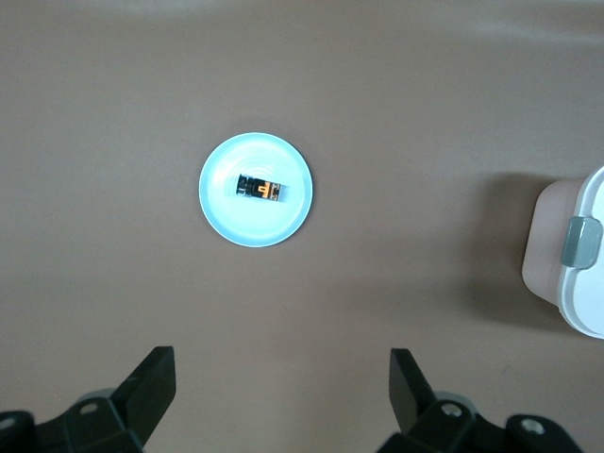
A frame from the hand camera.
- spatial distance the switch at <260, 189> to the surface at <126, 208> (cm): 23.9
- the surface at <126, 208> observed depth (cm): 62.0
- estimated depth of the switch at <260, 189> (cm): 57.5
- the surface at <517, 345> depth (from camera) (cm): 63.0
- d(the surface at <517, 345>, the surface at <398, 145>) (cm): 40.3
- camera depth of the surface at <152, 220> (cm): 62.1
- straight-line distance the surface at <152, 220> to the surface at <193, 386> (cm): 30.1
